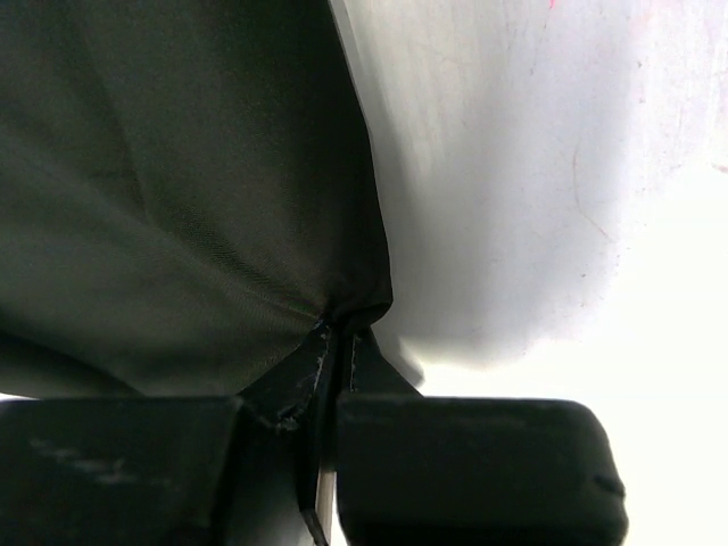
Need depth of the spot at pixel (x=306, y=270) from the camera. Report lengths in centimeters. 12.8 centimeters.
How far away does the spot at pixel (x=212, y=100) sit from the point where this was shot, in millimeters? 107 millimeters.
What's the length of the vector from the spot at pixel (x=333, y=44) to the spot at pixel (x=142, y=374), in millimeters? 156 millimeters.
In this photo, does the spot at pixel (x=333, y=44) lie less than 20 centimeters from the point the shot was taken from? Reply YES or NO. YES.
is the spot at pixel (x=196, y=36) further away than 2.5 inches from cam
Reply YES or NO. YES.
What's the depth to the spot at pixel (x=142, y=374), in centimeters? 18.8 centimeters.
